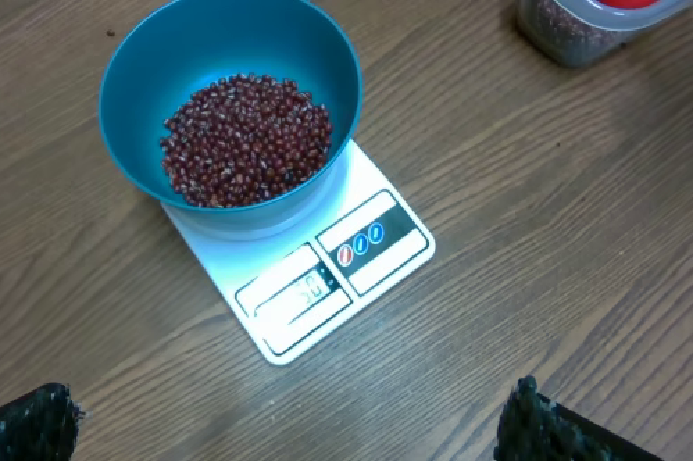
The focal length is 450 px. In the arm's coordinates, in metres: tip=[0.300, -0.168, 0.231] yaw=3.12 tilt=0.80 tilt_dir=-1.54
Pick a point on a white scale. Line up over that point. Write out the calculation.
White scale: pixel (297, 275)
Where the gripper would land: (308, 410)
Gap right in the image ≈ -0.007 m
Gap up in the image ≈ 0.094 m
Image right, in the arm's axes = (cos(yaw), sin(yaw)) = (cos(3.12), sin(3.12)) = (-1.000, 0.022)
Image up, in the arm's axes = (-sin(yaw), cos(yaw)) = (-0.022, -1.000)
Move = gap right · image right + gap up · image up = -0.007 · (-1.000, 0.022) + 0.094 · (-0.022, -1.000) = (0.005, -0.094) m
New position = tip + move = (0.300, -0.168) + (0.005, -0.094) = (0.305, -0.262) m
Length of the move = √(0.005² + (-0.094)²) = 0.094 m
Lined up already (within 0.02 m)? 0.094 ≥ 0.02, so no
